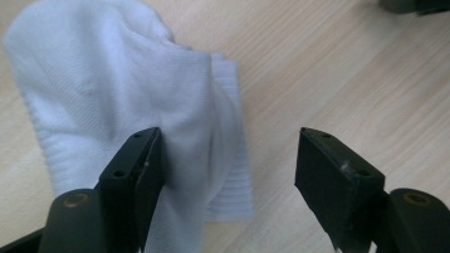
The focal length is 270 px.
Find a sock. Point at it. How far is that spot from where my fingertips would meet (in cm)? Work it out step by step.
Where the fingertips would meet: pixel (227, 149), depth ≈ 11.4 cm
Sock: pixel (125, 98), depth ≈ 9.9 cm
Ahead = object depth - fingertip depth = 9.9 - 11.4 = -1.5 cm
Right of the fingertips ≈ -3.8 cm
Down from the fingertips ≈ -1.9 cm
Distance = sqrt(ahead^2 + right^2 + down^2) = sqrt((-1.5)^2 + (-3.8)^2 + (-1.9)^2) = 4.5 cm
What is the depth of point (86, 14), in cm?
9.6
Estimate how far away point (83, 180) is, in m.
0.10
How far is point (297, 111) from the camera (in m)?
0.14
